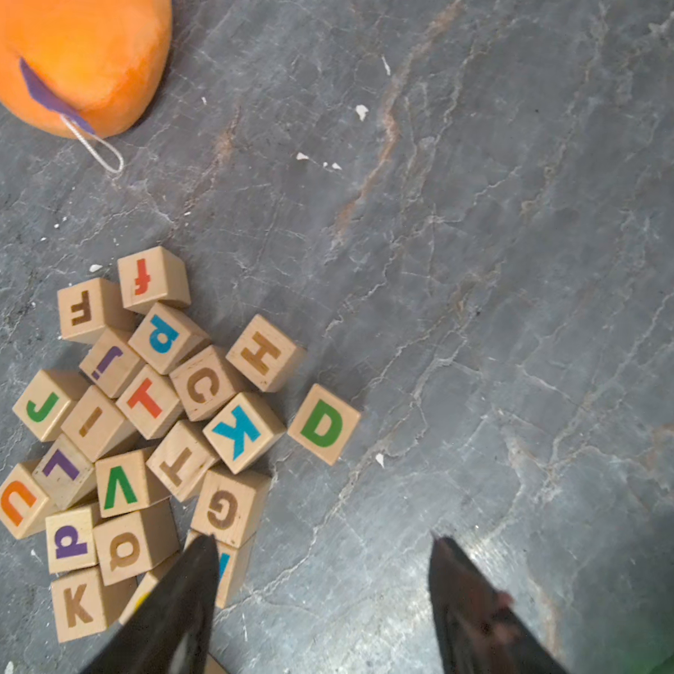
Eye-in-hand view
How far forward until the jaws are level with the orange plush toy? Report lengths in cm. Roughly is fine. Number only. 17
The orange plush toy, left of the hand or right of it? left
